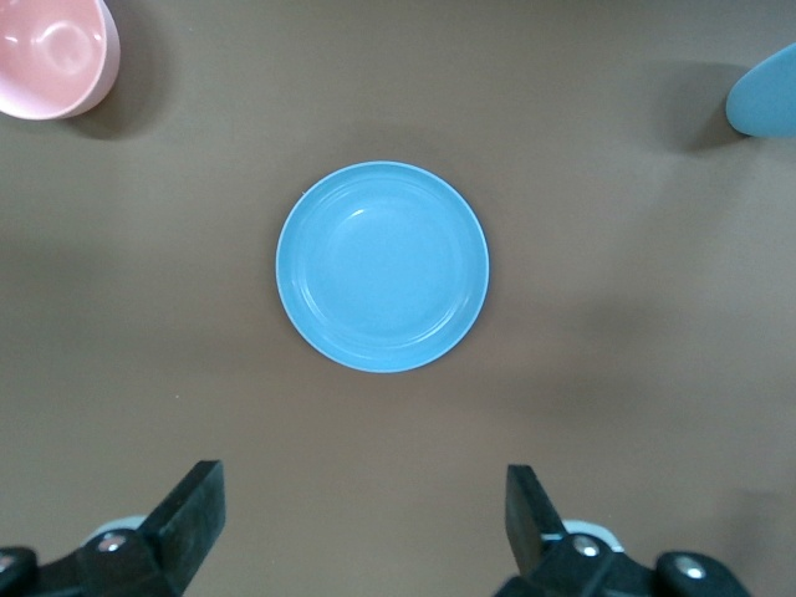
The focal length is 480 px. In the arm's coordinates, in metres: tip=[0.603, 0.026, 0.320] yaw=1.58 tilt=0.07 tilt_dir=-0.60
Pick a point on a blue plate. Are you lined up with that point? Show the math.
Blue plate: pixel (382, 258)
Going straight down, the gripper lands at: (399, 305)
Offset right in the picture ≈ -0.016 m
Offset up in the picture ≈ 0.047 m
Picture right, in the arm's axes = (cos(yaw), sin(yaw)) = (cos(1.58), sin(1.58)) = (-0.009, 1.000)
Picture up, in the arm's axes = (-sin(yaw), cos(yaw)) = (-1.000, -0.009)
Move = offset right * picture right + offset up * picture up = -0.016 * (-0.009, 1.000) + 0.047 * (-1.000, -0.009) = (-0.047, -0.016) m
Goal = tip + move = (0.603, 0.026) + (-0.047, -0.016) = (0.556, 0.010) m
Length of the move = sqrt((-0.047)^2 + (-0.016)^2) = 0.050 m
Lined up (within 0.02 m)? 0.050 >= 0.02, so no
